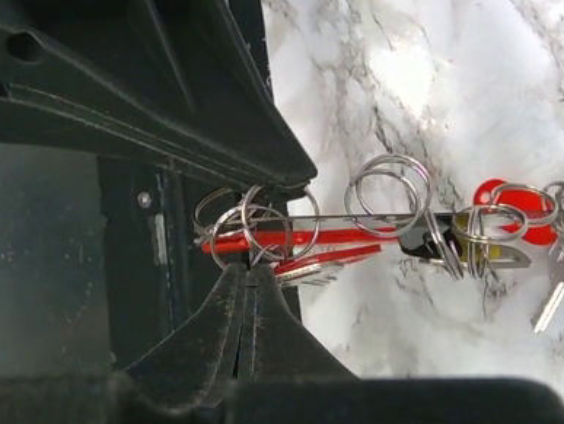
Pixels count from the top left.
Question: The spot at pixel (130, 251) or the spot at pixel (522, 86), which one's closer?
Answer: The spot at pixel (522, 86)

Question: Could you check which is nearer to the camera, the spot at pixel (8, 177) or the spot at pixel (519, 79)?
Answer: The spot at pixel (519, 79)

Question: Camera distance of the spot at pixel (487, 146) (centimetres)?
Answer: About 29.7 centimetres

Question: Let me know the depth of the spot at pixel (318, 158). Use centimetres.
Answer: About 34.9 centimetres

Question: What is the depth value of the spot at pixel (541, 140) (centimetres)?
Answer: About 28.4 centimetres

